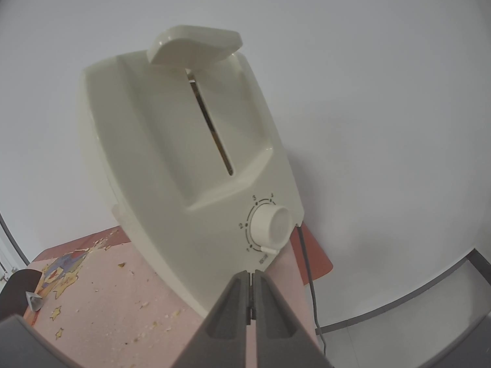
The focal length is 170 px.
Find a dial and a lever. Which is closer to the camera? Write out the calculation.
Dial: pixel (268, 228), depth ≈ 9.7 cm
Lever: pixel (195, 45), depth ≈ 6.2 cm
Comparison: 6.2 < 9.7
Closer: lever
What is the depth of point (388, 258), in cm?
37.2
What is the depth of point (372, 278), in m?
0.404
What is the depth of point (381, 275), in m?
0.401
